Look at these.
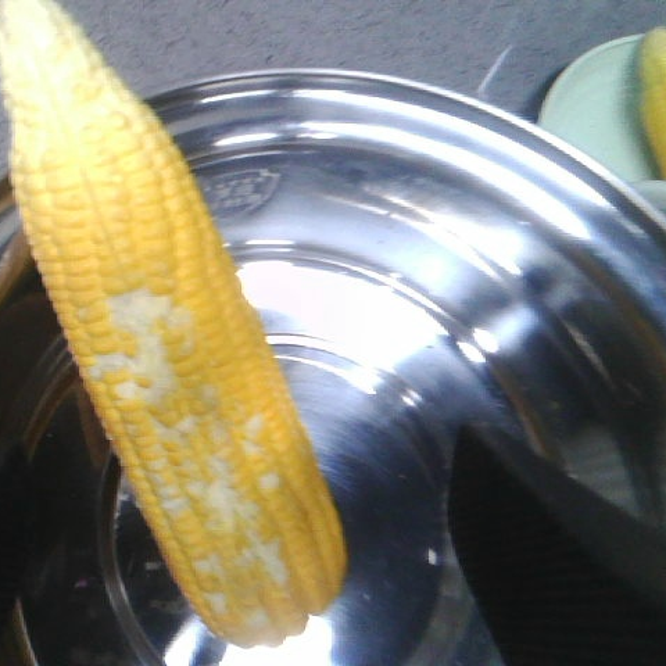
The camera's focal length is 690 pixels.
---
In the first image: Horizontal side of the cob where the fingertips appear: right
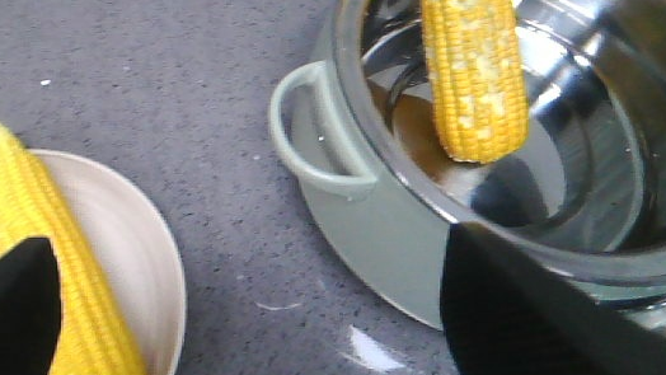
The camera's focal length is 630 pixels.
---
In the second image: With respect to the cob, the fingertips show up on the left side of the frame.
